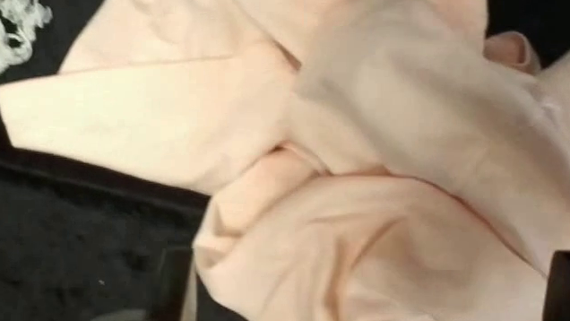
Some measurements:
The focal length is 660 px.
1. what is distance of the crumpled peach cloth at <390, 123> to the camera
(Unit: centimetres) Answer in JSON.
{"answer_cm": 26.9}
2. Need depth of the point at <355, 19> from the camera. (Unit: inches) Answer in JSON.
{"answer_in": 10.8}
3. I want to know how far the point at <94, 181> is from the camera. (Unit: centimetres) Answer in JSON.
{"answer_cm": 35.3}
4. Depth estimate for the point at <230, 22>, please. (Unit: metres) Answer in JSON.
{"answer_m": 0.330}
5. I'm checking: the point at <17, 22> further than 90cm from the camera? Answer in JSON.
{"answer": false}
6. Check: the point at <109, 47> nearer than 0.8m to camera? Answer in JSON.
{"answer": true}
